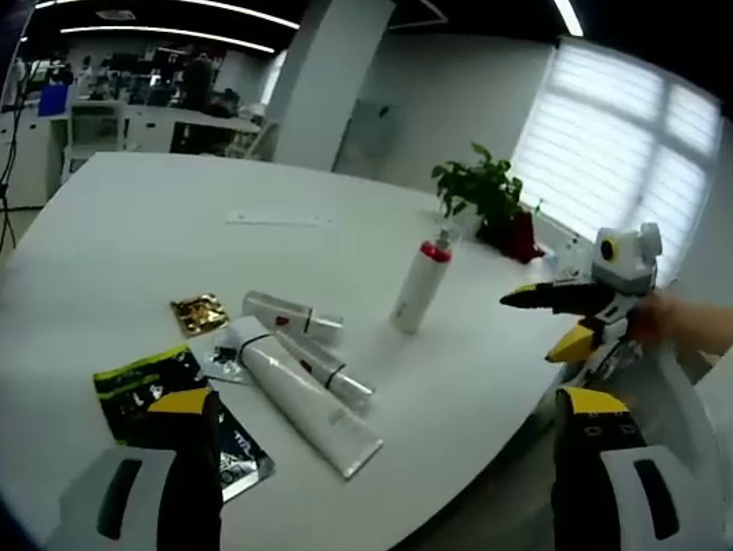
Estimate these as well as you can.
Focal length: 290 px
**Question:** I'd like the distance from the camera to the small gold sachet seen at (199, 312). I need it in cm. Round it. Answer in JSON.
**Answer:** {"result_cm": 31}

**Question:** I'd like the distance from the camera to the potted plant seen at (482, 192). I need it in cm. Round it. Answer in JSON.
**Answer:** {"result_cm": 98}

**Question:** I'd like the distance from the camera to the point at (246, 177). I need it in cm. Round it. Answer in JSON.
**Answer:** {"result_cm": 84}

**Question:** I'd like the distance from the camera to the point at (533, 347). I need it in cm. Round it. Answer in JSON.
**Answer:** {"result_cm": 50}

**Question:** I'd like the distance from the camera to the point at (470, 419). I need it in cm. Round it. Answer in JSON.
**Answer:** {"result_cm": 30}

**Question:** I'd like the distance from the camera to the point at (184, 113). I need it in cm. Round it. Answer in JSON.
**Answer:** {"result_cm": 211}

